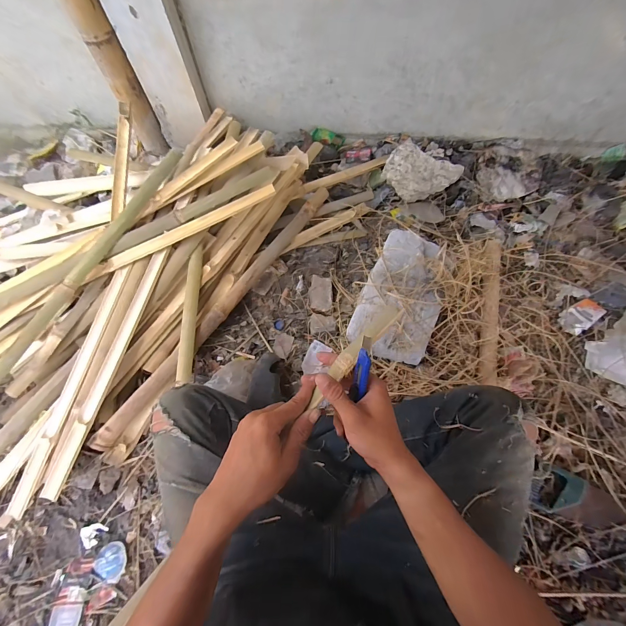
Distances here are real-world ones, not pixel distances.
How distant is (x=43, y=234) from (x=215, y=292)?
1.845 feet

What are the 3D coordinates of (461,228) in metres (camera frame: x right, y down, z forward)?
(0.474, -0.271, 0.951)

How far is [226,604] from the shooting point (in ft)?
1.246

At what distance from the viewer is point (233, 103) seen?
0.986 metres

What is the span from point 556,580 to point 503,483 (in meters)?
0.381

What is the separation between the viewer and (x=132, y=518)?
66.0cm

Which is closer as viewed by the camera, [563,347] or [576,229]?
[563,347]

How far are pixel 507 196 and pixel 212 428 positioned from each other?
110.1 centimetres

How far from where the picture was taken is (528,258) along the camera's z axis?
0.892 metres

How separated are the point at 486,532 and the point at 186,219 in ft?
2.845

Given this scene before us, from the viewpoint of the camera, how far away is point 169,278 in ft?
2.513

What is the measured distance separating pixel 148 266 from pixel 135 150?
59.7cm

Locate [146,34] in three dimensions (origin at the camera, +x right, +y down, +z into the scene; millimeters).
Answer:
(-450, -753, 802)

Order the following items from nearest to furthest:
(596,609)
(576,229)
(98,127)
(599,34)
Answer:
1. (596,609)
2. (599,34)
3. (576,229)
4. (98,127)

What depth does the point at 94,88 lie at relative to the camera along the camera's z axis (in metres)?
1.000

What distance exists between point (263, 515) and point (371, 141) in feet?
3.774

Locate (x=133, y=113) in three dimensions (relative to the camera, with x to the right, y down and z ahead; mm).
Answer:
(-576, -643, 955)

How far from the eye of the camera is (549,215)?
95.0 centimetres

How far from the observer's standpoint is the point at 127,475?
691mm

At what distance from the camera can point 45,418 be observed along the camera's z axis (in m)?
0.688

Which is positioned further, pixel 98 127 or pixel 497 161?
pixel 98 127

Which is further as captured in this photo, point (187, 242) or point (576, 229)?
point (576, 229)

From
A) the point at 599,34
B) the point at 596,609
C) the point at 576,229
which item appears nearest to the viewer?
the point at 596,609
